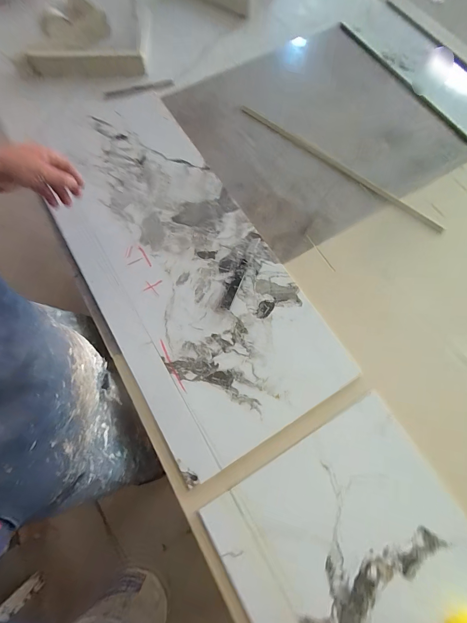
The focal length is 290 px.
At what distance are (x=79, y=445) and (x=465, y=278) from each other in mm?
780

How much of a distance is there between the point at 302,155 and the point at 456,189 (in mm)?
355

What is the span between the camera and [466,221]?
0.64 m

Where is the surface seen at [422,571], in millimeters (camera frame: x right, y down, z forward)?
(309, 426, 481)

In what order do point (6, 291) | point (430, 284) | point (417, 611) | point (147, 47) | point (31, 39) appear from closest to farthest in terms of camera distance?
point (6, 291) → point (417, 611) → point (430, 284) → point (31, 39) → point (147, 47)

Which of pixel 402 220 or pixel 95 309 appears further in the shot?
pixel 402 220

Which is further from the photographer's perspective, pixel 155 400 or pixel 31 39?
pixel 31 39

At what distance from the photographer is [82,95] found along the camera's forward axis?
81.8cm

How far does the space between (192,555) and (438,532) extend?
0.98 m

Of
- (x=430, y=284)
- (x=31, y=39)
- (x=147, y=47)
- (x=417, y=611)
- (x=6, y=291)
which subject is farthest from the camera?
(x=147, y=47)

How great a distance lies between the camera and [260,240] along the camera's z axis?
662 mm

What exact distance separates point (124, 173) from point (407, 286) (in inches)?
28.47

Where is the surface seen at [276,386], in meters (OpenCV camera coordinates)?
(0.081, 0.143, 0.561)

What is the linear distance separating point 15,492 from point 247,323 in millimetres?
424

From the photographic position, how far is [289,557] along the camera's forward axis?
48.2 cm

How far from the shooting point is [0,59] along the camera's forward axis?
0.83 metres

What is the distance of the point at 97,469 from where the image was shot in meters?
0.48

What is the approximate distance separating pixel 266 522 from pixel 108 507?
3.172 feet

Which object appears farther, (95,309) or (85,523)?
(85,523)

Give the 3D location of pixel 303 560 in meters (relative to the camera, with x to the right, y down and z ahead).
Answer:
(0.114, 0.404, 0.477)

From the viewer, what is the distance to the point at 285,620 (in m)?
0.45

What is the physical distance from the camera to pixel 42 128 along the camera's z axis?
77.7cm

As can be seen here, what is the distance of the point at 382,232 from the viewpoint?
0.69 metres
